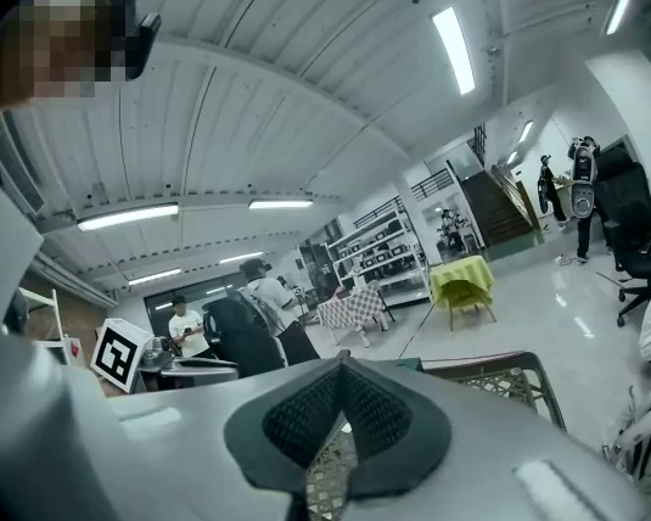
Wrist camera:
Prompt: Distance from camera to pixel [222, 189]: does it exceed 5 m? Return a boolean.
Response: false

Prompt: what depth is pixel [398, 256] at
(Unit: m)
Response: I'd estimate 3.31 m.

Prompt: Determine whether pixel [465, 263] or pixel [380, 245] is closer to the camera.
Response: That's pixel [465, 263].

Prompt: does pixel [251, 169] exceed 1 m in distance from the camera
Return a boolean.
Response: true

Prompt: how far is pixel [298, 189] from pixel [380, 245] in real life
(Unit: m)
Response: Best guess: 2.03 m.

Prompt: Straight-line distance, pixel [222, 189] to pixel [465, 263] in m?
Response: ~3.27 m

